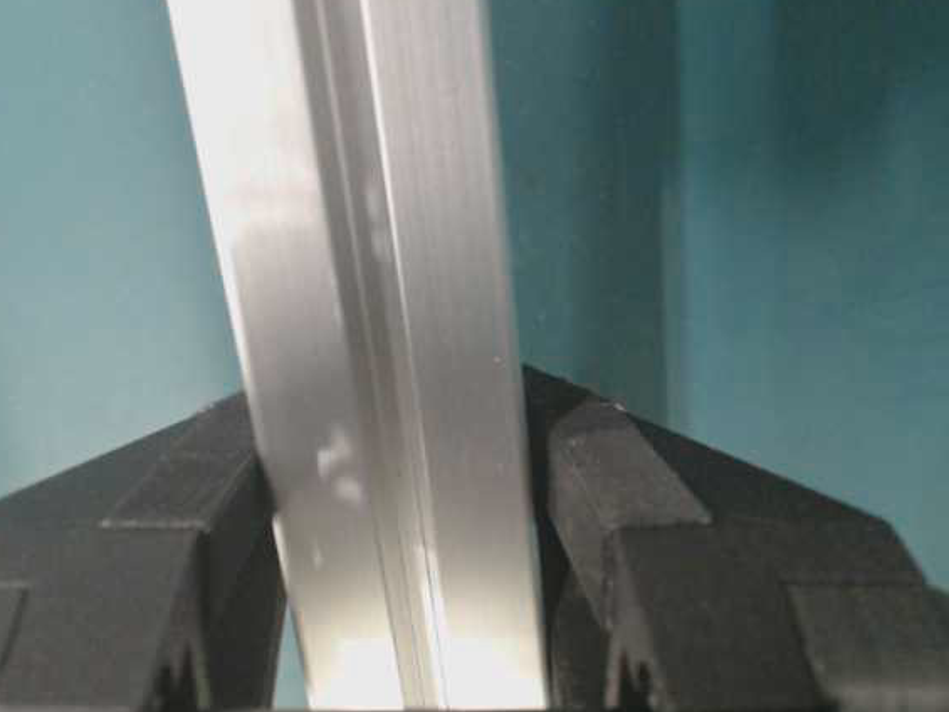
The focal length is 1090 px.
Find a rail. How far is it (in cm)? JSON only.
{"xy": [363, 331], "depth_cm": 11.7}
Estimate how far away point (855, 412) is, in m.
0.205
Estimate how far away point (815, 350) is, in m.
0.201
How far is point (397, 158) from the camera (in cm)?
10.9
